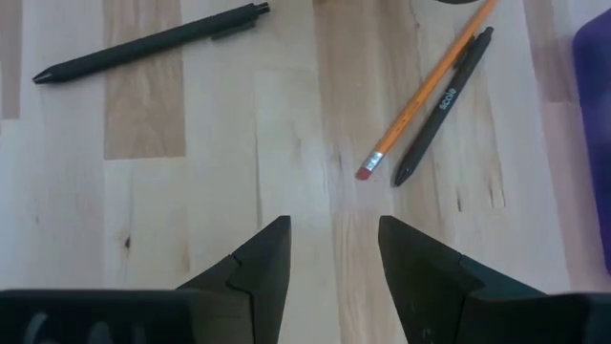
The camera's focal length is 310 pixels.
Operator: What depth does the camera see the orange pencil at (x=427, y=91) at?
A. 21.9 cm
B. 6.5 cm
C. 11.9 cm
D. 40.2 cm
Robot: A
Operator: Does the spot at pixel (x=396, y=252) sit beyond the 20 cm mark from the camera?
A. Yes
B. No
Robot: B
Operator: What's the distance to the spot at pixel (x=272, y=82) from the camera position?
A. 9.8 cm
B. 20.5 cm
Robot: B
